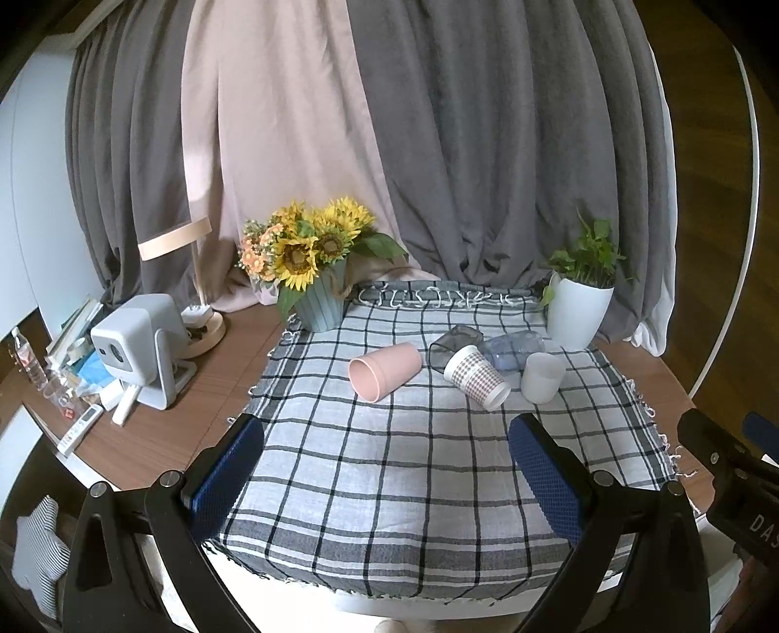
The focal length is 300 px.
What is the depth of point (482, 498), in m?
0.307
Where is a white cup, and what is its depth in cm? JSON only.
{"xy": [545, 370], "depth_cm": 41.1}
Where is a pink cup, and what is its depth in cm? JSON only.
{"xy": [382, 370], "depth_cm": 43.0}
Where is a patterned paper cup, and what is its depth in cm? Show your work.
Location: (469, 370)
Edge pixels: (466, 394), (490, 363)
Span in pixels = √((490 - 466)² + (394 - 363)²) = 39 px
Actual span ≈ 5.9 cm
Distance = focal length × actual span / span in pixels = 300 × 5.9 / 39 = 45.4 cm
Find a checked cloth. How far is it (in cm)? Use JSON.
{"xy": [404, 495], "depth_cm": 32.3}
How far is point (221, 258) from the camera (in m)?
0.725
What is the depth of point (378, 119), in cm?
54.2
